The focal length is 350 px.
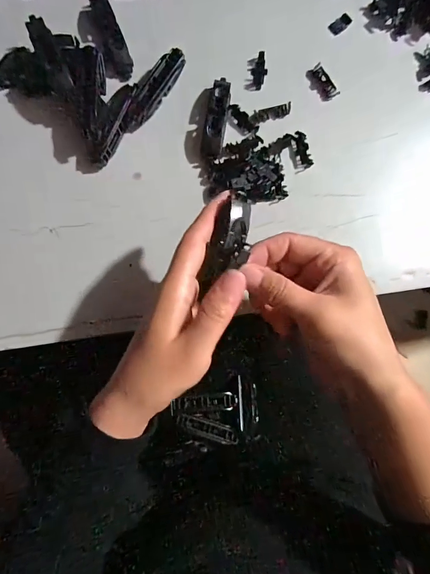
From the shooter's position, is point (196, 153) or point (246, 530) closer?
point (196, 153)

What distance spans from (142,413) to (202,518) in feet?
0.813

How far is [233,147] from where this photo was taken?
311 mm

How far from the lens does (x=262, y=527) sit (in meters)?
0.376

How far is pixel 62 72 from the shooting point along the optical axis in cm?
28.1

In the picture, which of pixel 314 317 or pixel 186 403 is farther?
pixel 186 403

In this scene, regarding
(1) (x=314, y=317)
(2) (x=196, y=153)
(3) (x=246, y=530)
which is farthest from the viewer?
(3) (x=246, y=530)

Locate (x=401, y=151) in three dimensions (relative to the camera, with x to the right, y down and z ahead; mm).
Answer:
(189, -138, 354)

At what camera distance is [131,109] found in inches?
11.82

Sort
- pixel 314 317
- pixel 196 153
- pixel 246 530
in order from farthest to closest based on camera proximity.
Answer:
1. pixel 246 530
2. pixel 196 153
3. pixel 314 317

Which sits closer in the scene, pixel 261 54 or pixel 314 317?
pixel 314 317

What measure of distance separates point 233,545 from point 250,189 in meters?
0.363

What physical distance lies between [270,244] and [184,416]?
0.263m

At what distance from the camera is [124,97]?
297 millimetres

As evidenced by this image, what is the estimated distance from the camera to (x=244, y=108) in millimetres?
316

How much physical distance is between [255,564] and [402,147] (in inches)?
17.75

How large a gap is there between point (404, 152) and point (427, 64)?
3.27 inches

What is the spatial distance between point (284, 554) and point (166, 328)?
12.47 inches

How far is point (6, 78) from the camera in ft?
0.978

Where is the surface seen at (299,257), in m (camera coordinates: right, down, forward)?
(0.054, -0.019, 0.223)

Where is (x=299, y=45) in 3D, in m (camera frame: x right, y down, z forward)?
(0.080, -0.231, 0.330)

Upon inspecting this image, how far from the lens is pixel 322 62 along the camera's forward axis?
327 millimetres

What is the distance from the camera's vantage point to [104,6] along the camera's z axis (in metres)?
0.308
